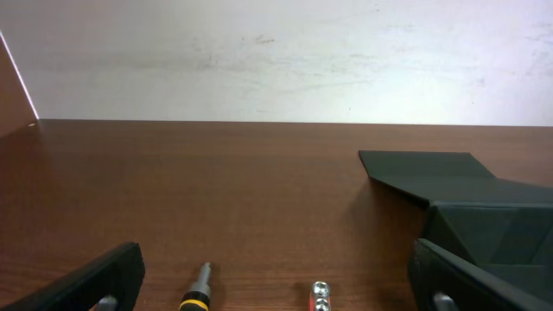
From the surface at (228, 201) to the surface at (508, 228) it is 0.32 m.
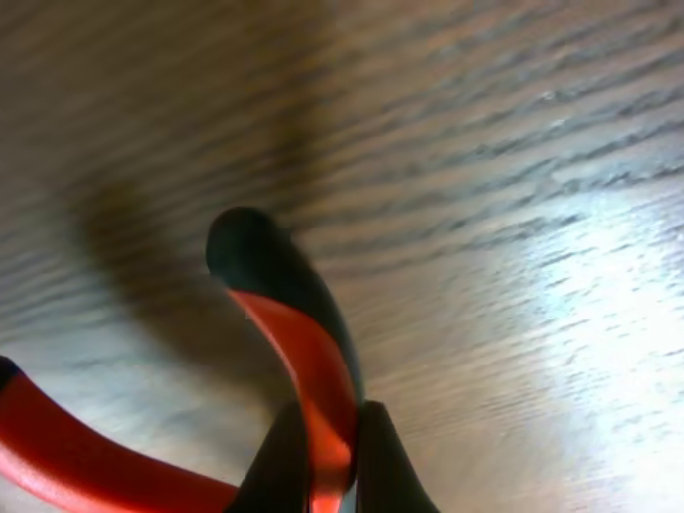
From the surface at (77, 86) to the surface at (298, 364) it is 0.06 m.
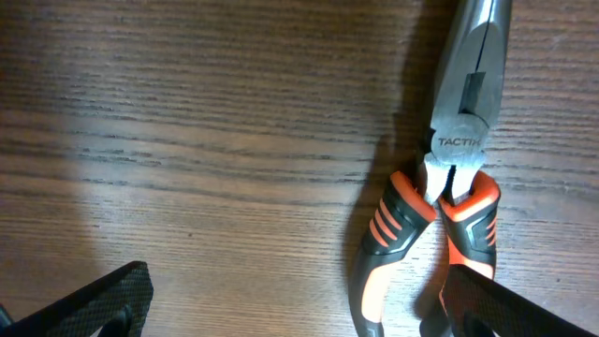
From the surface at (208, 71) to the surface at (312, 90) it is 0.03 m.
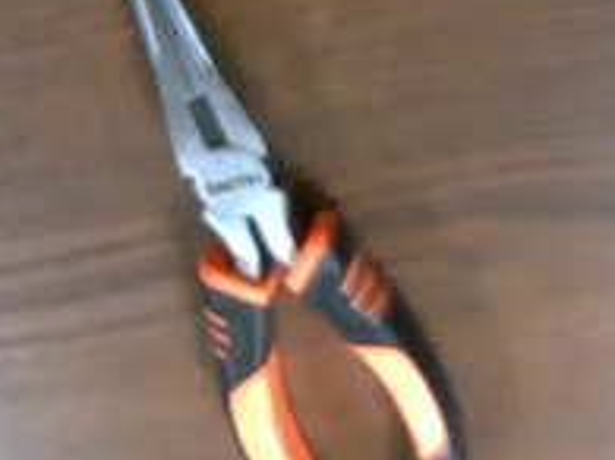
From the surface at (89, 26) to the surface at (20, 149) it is 0.03 m.
